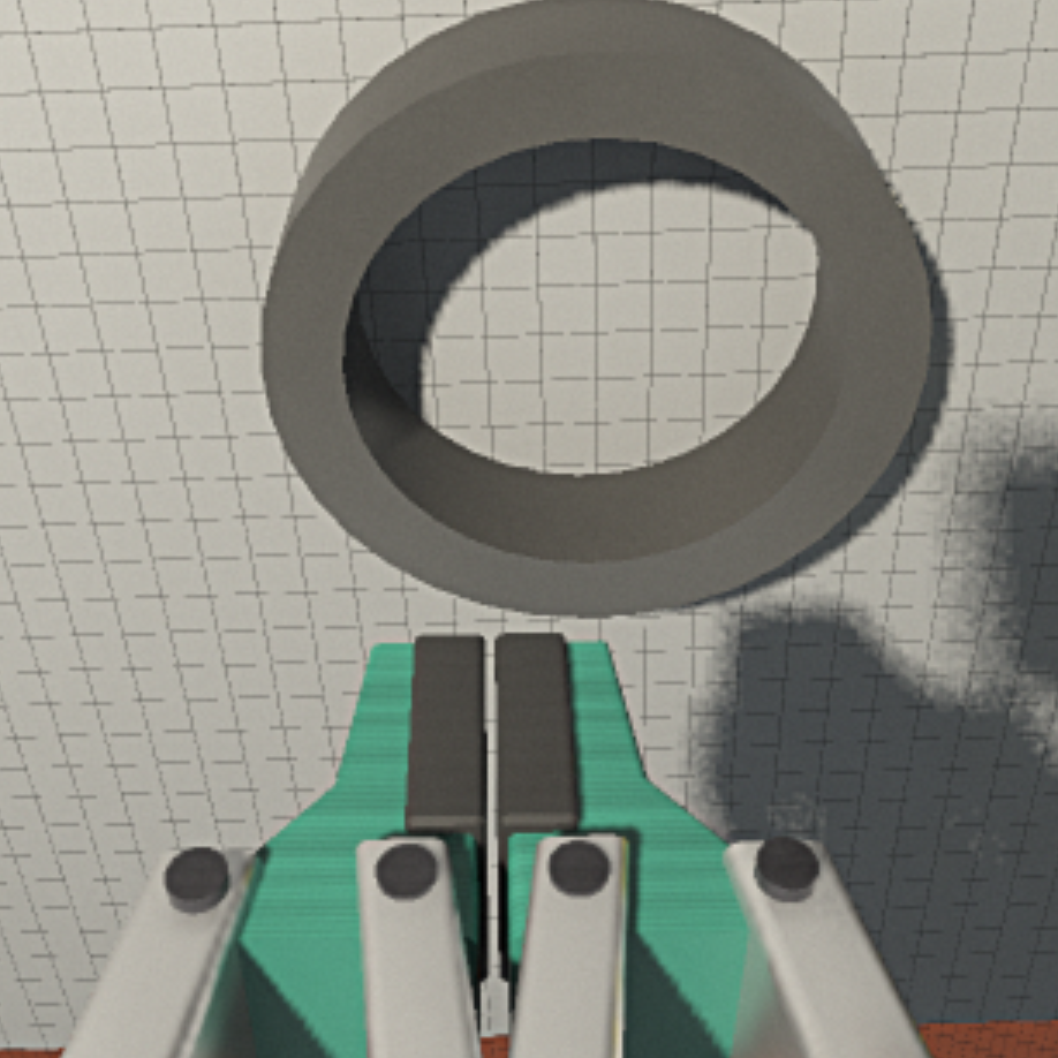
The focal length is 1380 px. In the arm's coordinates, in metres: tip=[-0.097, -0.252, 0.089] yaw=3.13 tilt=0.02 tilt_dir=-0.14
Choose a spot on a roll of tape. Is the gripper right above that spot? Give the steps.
Roll of tape: at (634, 513)
Going straight down, the gripper lands at: (496, 197)
Offset right in the image ≈ 0.024 m
Offset up in the image ≈ -0.054 m
Image right, in the arm's axes = (cos(yaw), sin(yaw)) = (cos(3.13), sin(3.13)) = (-1.000, 0.012)
Image up, in the arm's axes = (-sin(yaw), cos(yaw)) = (-0.012, -1.000)
Move = offset right · image right + offset up · image up = 0.024 · (-1.000, 0.012) + (-0.054) · (-0.012, -1.000) = (-0.023, 0.054) m
New position = tip + move = (-0.097, -0.252) + (-0.023, 0.054) = (-0.120, -0.198) m
Length of the move = √((-0.023)² + 0.054²) = 0.059 m
Lined up (within 0.02 m)? 0.059 ≥ 0.02, so no
